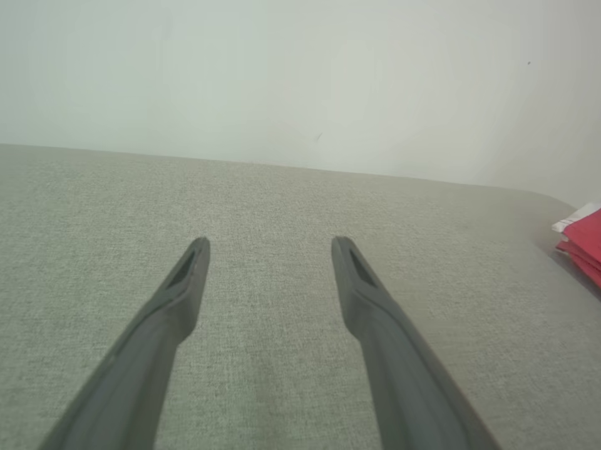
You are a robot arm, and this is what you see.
Of the spot at pixel column 178, row 59 and the spot at pixel column 528, row 126, which lies nearer to the camera? The spot at pixel column 178, row 59, it seems.
If I'm looking through this camera, how far away is the spot at pixel column 464, row 128? I'd estimate 663 mm.
By what amount is the spot at pixel column 345, row 162 deeper than the spot at pixel column 586, row 275? The spot at pixel column 345, row 162 is farther by 304 mm.
